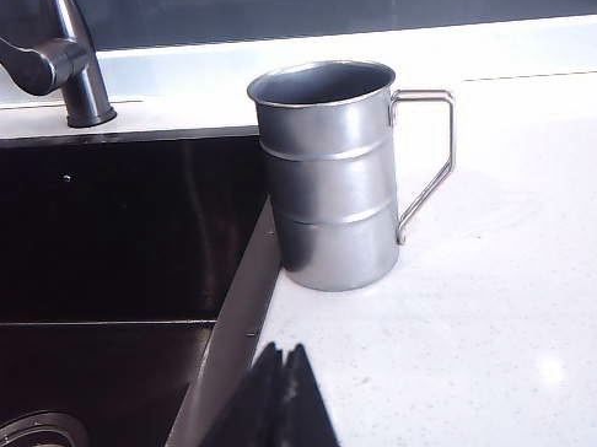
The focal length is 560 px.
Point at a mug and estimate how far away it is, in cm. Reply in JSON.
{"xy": [326, 114], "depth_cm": 23.3}
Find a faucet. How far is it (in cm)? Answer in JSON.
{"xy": [64, 63], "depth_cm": 51.7}
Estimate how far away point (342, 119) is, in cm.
23.5
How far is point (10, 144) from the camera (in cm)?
51.6
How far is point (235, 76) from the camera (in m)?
0.608
